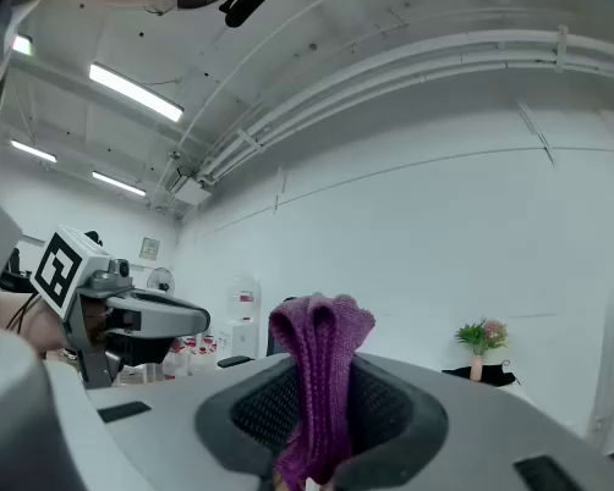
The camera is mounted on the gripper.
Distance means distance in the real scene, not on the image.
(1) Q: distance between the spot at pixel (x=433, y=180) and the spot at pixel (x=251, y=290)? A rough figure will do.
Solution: That's roughly 1.9 m.
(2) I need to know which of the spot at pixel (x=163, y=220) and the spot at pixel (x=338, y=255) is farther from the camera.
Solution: That would be the spot at pixel (x=163, y=220).
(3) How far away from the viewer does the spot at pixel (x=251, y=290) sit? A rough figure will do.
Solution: The spot at pixel (x=251, y=290) sits about 1.8 m away.
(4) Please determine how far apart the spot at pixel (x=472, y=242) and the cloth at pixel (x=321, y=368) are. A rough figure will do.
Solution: Roughly 1.2 m.
